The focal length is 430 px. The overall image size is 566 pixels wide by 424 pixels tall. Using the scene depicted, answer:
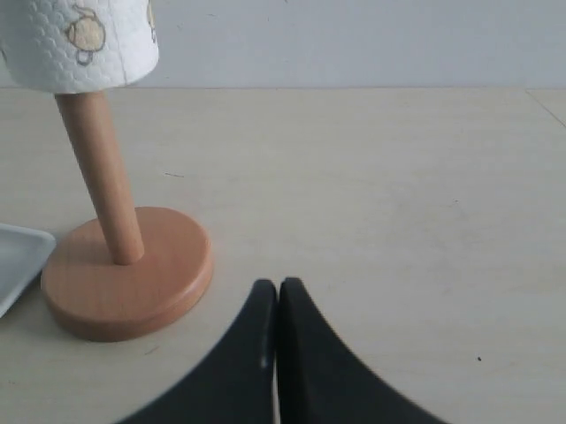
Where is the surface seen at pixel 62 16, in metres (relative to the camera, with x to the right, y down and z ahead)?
(-0.098, -0.079, 0.197)

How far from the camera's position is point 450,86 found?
2.134 ft

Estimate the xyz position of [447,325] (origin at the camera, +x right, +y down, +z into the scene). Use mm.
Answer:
(117, 94, 312)

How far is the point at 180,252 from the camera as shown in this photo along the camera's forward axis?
1.145ft

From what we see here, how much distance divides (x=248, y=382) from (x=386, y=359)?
0.25 m

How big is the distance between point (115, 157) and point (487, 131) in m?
0.45

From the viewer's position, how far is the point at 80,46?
207mm

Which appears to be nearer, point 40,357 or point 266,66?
point 40,357

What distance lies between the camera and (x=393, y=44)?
61.5 cm

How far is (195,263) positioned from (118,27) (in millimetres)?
185

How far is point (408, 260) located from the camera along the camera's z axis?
14.36 inches

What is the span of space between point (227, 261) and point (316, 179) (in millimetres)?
146

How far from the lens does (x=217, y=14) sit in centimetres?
59.7

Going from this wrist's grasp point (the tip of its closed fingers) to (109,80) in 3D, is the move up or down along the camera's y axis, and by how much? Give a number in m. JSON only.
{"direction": "up", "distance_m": 0.089}

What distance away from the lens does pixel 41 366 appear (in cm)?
29.0

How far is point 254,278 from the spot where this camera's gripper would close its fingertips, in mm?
234

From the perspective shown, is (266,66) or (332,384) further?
(266,66)

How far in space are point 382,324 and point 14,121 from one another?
531 millimetres

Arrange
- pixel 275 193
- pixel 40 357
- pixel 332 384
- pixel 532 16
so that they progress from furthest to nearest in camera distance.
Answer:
pixel 532 16
pixel 275 193
pixel 40 357
pixel 332 384

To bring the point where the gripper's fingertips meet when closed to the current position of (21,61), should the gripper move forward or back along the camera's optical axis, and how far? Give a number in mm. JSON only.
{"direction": "forward", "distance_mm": 88}

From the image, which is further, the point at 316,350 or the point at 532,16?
the point at 532,16

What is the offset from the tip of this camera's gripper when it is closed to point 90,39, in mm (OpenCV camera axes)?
(-89, -104, 87)

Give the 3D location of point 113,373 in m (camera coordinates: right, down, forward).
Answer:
(-0.109, 0.117, 0.286)

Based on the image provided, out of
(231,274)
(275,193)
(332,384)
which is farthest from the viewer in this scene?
(275,193)

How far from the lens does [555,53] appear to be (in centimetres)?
61.6

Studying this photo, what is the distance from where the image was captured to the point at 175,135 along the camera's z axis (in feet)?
1.79
